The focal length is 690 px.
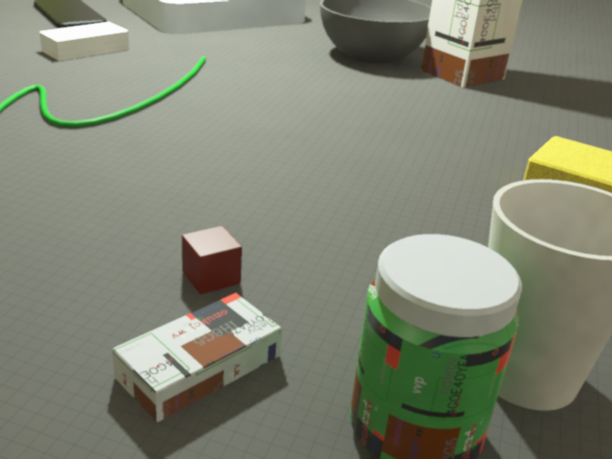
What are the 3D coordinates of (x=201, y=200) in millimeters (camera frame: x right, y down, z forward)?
(-85, -23, 562)

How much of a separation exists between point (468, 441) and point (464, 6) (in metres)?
0.63

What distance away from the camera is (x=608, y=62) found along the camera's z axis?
39.84 inches

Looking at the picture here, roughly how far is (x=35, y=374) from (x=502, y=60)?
2.328 feet

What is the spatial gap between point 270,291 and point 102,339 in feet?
0.37

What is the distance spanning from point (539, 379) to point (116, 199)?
346 millimetres

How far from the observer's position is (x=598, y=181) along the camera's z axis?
0.56 meters

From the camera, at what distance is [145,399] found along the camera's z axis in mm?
354

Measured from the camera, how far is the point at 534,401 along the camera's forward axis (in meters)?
0.38

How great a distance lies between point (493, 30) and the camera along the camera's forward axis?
0.85 m

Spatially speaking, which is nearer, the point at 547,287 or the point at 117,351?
the point at 547,287

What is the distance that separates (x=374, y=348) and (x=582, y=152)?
373 millimetres

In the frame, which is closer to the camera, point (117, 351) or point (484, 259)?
point (484, 259)

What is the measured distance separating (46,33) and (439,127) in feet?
1.64

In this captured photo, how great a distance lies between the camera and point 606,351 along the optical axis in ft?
1.42

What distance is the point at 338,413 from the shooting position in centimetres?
36.9

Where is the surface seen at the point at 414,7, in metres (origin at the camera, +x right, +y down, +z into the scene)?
(0.151, -0.309, 0.970)

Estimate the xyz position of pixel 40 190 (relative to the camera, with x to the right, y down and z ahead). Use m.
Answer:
(-0.216, -0.032, 0.555)

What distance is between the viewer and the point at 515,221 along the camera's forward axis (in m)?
0.39

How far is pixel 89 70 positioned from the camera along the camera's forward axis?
2.694ft
